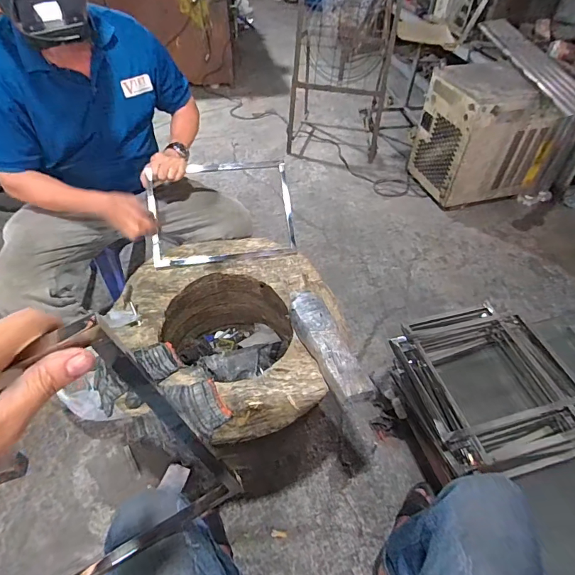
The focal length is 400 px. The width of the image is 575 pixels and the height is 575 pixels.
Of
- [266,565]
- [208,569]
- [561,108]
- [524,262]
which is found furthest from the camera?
[524,262]

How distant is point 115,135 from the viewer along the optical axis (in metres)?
1.003

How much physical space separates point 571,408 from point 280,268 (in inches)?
28.43

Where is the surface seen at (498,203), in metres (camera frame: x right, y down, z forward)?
(1.018, -0.406, 1.929)

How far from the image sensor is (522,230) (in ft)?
5.746

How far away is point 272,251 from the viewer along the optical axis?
105.5 centimetres

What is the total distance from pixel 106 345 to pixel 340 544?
0.922 meters

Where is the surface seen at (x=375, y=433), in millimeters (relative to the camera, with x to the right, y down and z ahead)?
(247, 410, 1125)

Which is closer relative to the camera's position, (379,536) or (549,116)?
(379,536)

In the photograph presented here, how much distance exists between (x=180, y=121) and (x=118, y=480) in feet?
3.201

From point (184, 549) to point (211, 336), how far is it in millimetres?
694

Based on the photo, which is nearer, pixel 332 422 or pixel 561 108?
pixel 332 422

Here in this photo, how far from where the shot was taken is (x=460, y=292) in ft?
5.035

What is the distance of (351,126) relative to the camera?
2.382 metres

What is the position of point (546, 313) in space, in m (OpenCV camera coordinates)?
(0.928, 0.093, 1.431)

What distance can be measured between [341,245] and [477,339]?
72.4 centimetres

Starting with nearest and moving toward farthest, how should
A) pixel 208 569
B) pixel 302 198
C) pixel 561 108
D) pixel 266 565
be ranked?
pixel 208 569
pixel 266 565
pixel 561 108
pixel 302 198

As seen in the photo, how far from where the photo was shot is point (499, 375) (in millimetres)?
1009

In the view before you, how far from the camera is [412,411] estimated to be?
3.093ft

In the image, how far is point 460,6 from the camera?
228.0 cm

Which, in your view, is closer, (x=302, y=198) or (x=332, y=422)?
(x=332, y=422)

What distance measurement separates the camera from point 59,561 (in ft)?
3.066

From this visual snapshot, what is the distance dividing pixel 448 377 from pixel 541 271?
0.815 metres
